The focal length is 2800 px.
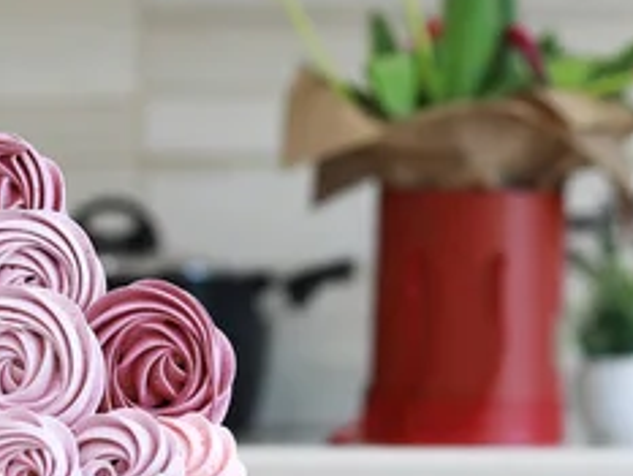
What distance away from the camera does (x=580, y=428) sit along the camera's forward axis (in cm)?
253

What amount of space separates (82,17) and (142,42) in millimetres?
63

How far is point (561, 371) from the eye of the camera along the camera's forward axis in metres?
2.33

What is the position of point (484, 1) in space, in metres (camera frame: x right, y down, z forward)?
(0.13, -0.19, 2.21)

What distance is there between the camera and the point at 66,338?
3.12 ft

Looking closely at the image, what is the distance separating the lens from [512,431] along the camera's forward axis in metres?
2.21

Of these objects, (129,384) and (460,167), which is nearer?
(129,384)

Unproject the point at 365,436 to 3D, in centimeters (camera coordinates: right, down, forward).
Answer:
(4, 16, 226)

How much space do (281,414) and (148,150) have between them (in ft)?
0.92

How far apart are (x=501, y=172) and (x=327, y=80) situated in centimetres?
16

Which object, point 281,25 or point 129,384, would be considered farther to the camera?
point 281,25

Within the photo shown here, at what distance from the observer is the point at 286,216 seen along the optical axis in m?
2.63

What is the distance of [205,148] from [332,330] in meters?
0.21

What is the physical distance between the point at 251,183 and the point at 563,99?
0.56m

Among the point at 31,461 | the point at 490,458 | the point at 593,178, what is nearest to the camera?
the point at 31,461

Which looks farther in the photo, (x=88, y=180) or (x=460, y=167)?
(x=88, y=180)

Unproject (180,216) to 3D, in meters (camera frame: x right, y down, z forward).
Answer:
(-0.13, -0.02, 2.64)

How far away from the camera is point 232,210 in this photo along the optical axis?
2.64m

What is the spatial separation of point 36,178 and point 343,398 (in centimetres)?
159

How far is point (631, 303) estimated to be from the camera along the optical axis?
235cm

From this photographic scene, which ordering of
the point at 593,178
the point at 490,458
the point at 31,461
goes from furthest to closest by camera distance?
the point at 593,178 → the point at 490,458 → the point at 31,461

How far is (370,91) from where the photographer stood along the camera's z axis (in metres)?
2.24

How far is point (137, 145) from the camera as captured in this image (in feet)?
8.70
